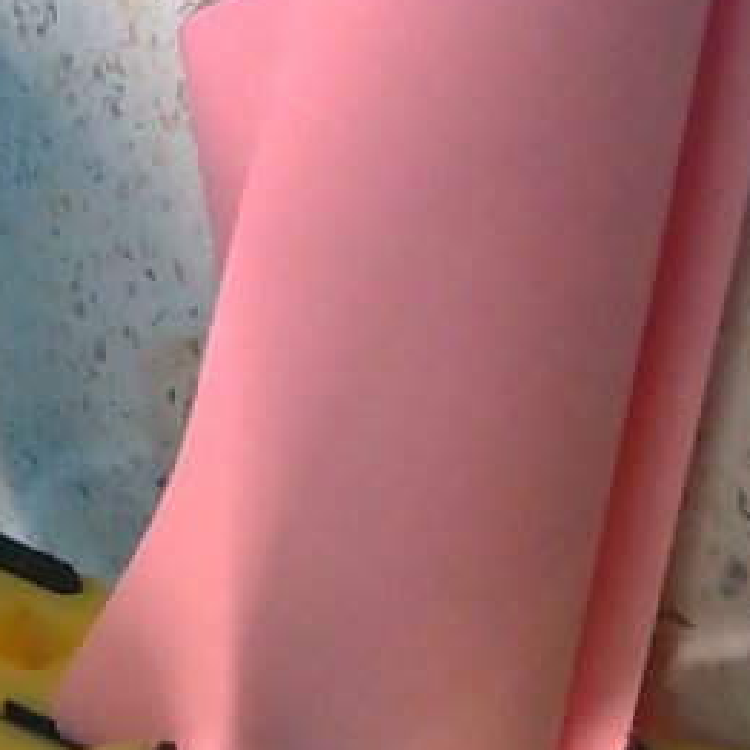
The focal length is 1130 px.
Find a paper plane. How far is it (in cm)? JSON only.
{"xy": [468, 259], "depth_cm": 8.2}
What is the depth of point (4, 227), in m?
0.172
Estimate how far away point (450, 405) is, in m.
0.084
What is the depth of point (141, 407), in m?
0.152
